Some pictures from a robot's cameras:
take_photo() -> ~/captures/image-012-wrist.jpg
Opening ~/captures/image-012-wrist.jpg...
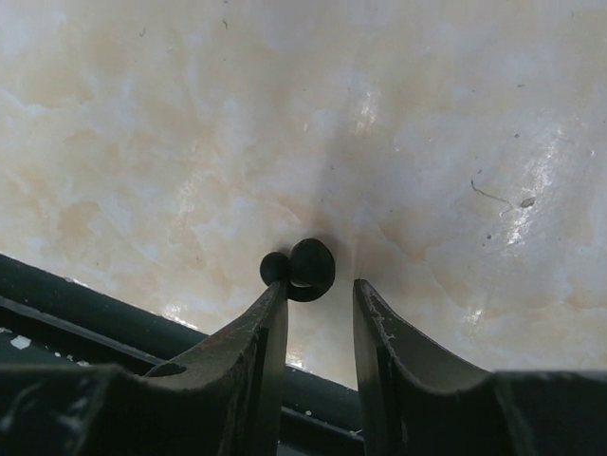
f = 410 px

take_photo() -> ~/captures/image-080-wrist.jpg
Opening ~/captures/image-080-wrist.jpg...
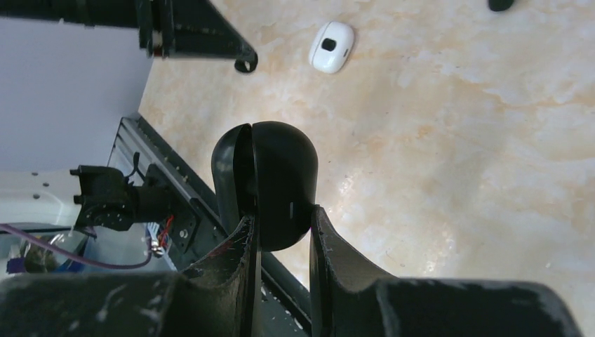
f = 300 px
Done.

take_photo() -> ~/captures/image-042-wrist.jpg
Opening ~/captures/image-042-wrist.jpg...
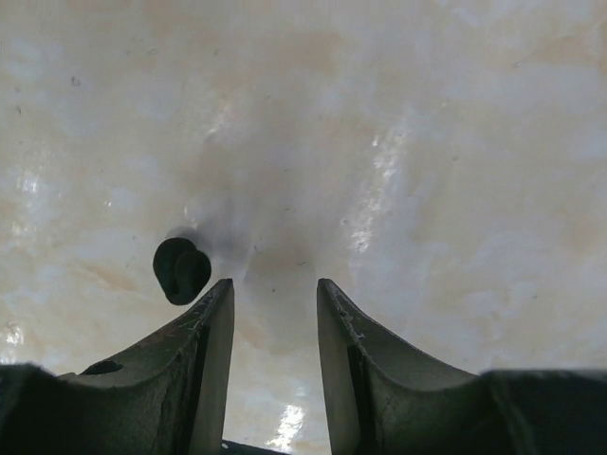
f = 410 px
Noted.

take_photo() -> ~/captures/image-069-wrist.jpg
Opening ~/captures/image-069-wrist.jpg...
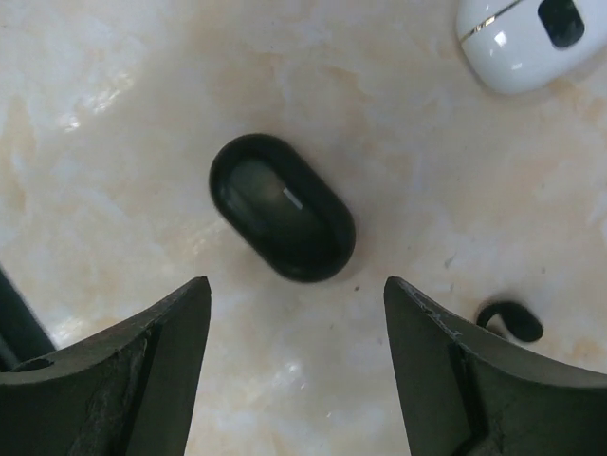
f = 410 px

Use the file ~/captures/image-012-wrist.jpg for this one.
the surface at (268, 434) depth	98 millimetres
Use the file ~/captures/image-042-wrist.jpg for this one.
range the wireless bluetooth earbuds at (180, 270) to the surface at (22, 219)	64 millimetres
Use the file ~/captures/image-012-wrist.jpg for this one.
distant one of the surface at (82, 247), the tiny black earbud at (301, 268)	the surface at (82, 247)
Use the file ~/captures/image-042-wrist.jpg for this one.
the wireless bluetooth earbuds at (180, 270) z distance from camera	148 millimetres
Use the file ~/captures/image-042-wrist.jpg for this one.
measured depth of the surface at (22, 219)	149 millimetres
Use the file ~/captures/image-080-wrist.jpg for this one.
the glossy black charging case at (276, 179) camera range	115 millimetres
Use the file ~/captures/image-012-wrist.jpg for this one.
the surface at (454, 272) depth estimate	141 millimetres
